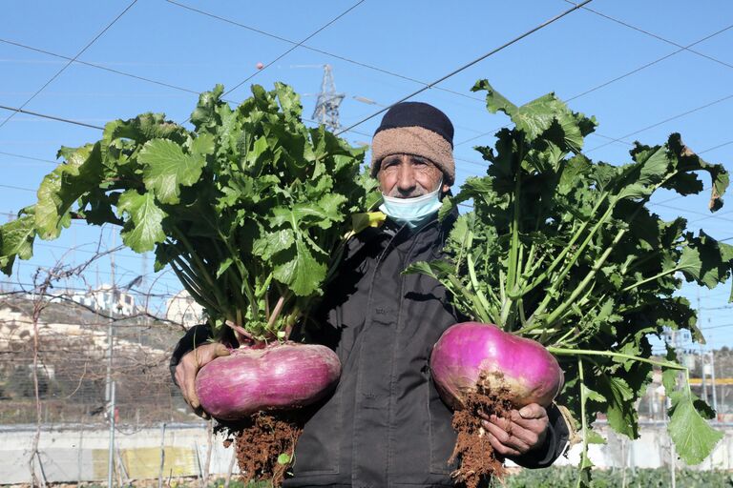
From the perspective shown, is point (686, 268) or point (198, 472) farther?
point (198, 472)

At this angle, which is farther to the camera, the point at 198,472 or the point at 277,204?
the point at 198,472

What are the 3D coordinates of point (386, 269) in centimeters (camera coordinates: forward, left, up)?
(286, -7, -10)

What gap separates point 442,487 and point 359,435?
1.07ft

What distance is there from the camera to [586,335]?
2.74 m

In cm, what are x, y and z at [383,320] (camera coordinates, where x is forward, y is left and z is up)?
(270, -6, -27)

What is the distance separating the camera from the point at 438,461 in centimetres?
250

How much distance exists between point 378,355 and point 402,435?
0.93 feet

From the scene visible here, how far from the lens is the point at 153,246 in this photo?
7.96 feet

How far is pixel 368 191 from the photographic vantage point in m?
2.98

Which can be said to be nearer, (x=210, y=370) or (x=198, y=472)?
(x=210, y=370)

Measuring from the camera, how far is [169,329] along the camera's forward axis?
36.0 feet

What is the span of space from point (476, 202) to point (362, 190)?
1.52 feet

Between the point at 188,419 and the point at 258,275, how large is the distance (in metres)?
23.0

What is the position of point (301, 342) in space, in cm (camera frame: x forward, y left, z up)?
(278, 24, -36)

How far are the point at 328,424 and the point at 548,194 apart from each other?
109 centimetres

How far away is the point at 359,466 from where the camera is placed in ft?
8.11

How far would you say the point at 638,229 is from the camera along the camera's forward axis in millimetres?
2684

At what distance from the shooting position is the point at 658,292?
283 centimetres

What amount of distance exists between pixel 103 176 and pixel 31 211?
45cm

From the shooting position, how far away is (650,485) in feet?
39.9
